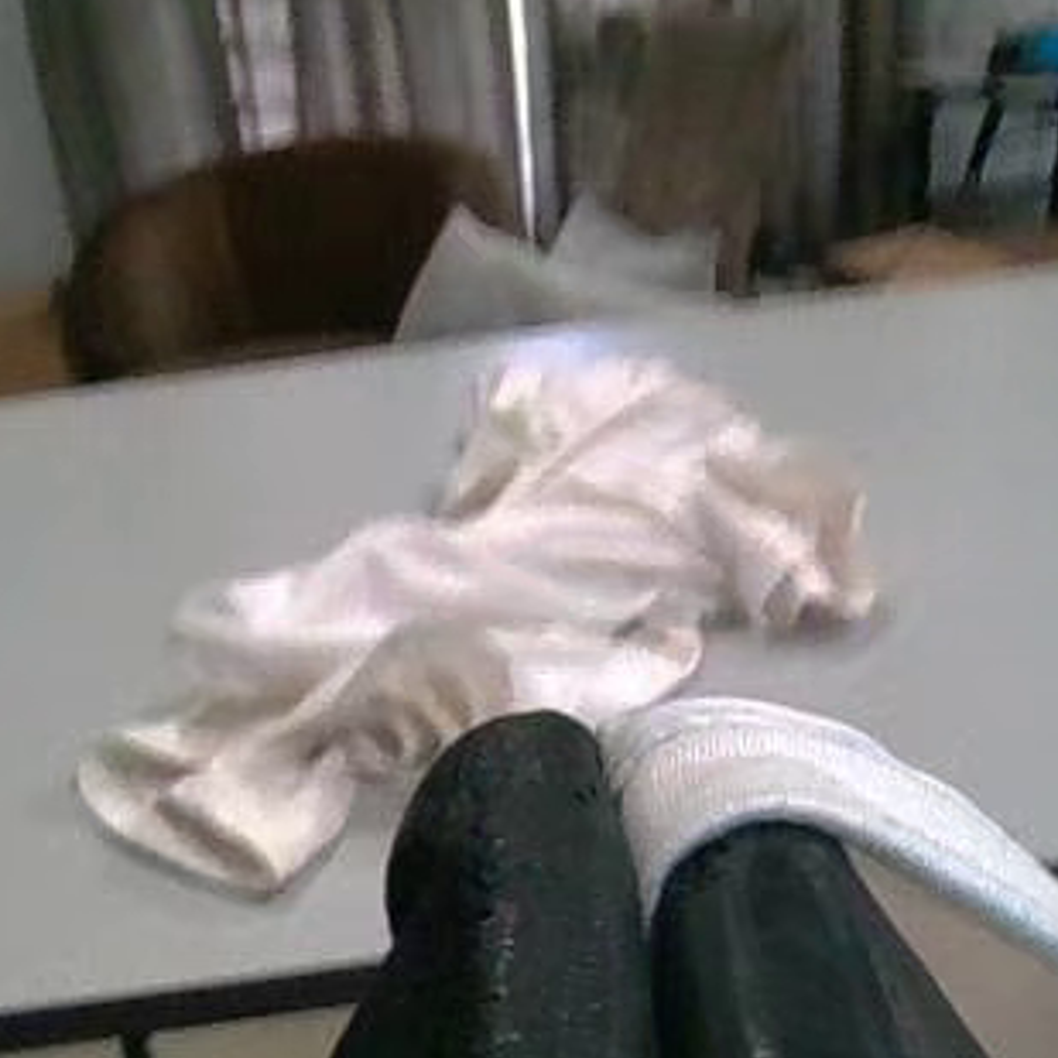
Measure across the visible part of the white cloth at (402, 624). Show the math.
Physical size ≈ 29.9 cm
Edges: (79, 778), (784, 444)
Apparent size = √((784 - 79)² + (778 - 444)²) = 780 px
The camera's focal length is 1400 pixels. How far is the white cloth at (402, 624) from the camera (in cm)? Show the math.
Distance = focal length × physical size / apparent size = 1400 × 29.9 / 780 = 53.7 cm
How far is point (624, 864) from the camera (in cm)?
7.6
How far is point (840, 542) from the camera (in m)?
0.532
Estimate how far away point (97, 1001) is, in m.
0.378
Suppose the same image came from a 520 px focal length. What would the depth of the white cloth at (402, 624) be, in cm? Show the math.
Distance = focal length × physical size / apparent size = 520 × 29.9 / 780 = 19.9 cm
